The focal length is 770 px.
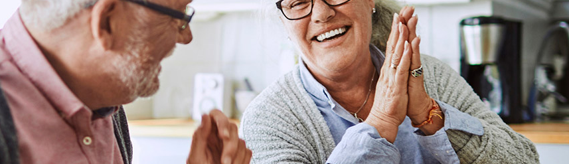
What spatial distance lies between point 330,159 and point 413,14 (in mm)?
334

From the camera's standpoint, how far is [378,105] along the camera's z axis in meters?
1.37

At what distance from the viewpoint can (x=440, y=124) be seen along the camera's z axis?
1.40 m

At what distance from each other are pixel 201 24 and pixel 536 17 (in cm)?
188

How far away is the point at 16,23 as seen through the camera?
84cm

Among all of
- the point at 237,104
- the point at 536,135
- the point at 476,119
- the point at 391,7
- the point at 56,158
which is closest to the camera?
the point at 56,158

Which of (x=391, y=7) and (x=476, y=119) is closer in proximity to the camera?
(x=476, y=119)

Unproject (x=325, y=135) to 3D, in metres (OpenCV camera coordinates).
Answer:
(0.08, 0.10, 1.48)

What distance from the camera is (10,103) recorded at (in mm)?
784

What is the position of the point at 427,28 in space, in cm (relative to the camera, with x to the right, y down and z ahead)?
(57, -21, 313)

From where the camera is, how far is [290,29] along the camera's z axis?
61.1 inches

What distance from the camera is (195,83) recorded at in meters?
3.43

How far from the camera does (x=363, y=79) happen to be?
5.23 feet

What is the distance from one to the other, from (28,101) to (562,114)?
10.6ft

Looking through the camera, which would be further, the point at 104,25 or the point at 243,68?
the point at 243,68

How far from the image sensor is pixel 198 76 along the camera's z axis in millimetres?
3426

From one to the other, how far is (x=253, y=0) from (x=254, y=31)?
0.30 meters

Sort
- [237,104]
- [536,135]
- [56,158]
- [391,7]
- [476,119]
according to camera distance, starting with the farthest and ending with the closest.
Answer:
[237,104] → [536,135] → [391,7] → [476,119] → [56,158]

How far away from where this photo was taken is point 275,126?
145 centimetres

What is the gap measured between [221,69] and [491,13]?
47.5 inches

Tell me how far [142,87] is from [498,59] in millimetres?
2180

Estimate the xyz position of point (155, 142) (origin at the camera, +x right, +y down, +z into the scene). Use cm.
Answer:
(-50, 23, 297)

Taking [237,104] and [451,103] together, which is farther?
[237,104]
